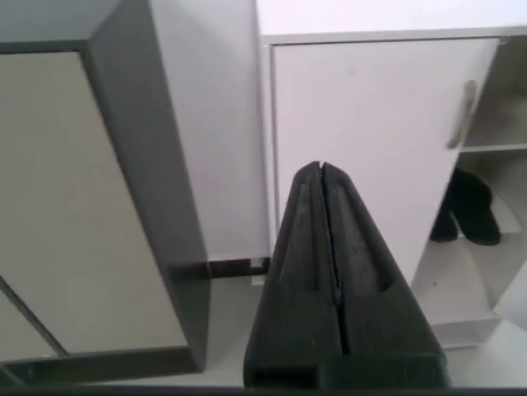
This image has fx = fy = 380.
Looking at this photo, what's the depth of the small metal handle seen at (x=470, y=86)? In millimeters, please. Number only.
466
How far apart, point to point, are the black slipper seen at (x=470, y=194) and the small metal handle seen at (x=470, y=86)? In millimeters, please. Number only.
390
Before I do anything, I need to know how wide the black slipper seen at (x=470, y=194) is. In millimeters, please. Number only.
81
